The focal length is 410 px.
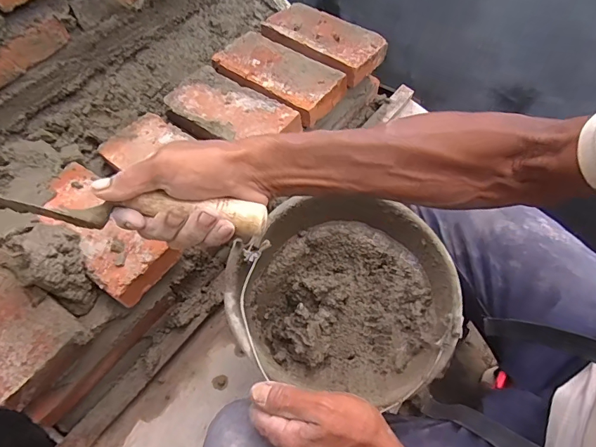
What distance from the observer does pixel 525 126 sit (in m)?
0.33

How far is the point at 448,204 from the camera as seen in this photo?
1.204 feet

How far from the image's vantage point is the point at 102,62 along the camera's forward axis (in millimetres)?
622

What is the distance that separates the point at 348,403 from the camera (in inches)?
13.56

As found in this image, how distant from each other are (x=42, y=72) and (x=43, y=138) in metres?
0.09

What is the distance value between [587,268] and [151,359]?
54.1cm

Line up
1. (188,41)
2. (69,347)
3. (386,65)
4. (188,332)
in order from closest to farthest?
(69,347)
(188,332)
(188,41)
(386,65)

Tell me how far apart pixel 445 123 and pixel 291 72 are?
1.153 feet

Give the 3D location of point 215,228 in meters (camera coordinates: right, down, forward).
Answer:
(-0.069, 0.004, 0.344)

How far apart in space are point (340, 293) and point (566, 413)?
0.824 ft

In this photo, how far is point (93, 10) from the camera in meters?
0.57

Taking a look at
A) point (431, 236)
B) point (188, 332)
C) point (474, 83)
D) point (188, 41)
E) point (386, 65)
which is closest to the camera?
point (431, 236)

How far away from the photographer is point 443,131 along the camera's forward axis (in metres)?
0.34

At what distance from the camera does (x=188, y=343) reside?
557 millimetres

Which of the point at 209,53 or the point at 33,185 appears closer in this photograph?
the point at 33,185

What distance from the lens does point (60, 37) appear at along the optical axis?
552mm

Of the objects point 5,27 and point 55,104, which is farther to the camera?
point 55,104

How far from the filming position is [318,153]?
0.35 m

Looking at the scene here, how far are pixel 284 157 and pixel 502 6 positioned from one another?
1305 mm

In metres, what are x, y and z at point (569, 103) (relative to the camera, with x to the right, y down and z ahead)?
(0.855, -0.377, 1.297)

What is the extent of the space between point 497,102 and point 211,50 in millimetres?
1100

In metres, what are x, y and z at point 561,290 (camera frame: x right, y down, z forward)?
(0.305, 0.078, 0.477)

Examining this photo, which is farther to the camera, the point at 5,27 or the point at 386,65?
the point at 386,65
